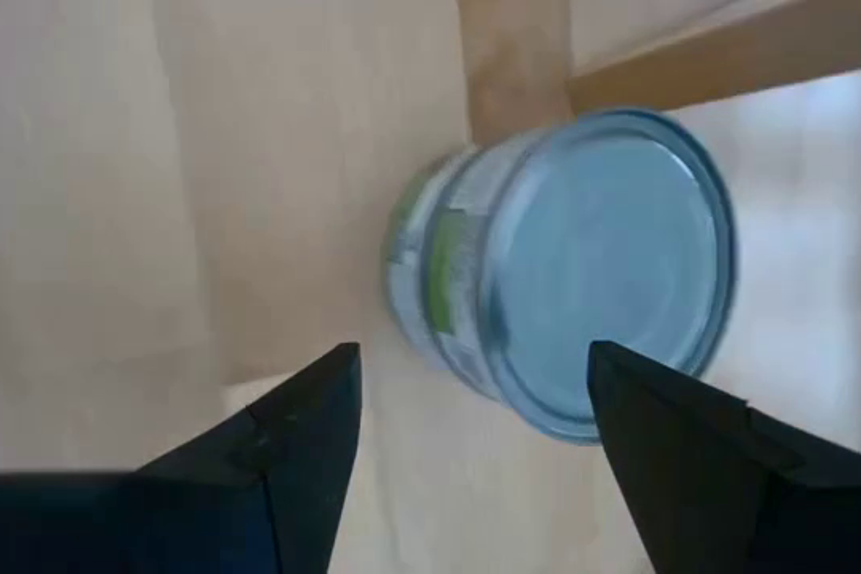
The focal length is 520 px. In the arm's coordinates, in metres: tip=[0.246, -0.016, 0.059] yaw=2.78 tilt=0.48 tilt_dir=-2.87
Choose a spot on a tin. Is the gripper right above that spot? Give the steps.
Tin: at (576, 263)
Spot straight below the gripper: (366, 324)
Offset right in the picture: about 0.040 m
Offset up in the picture: about 0.022 m
Picture right, in the arm's axes = (cos(yaw), sin(yaw)) = (cos(2.78), sin(2.78)) = (-0.935, 0.354)
Picture up, in the arm's axes = (-sin(yaw), cos(yaw)) = (-0.354, -0.935)
Move = offset right * picture right + offset up * picture up = 0.040 * (-0.935, 0.354) + 0.022 * (-0.354, -0.935) = (-0.045, -0.006) m
Goal = tip + move = (0.246, -0.016) + (-0.045, -0.006) = (0.201, -0.022) m
Distance to move = sqrt((-0.045)^2 + (-0.006)^2) = 0.045 m
Lined up (within 0.02 m)? 0.045 >= 0.02, so no
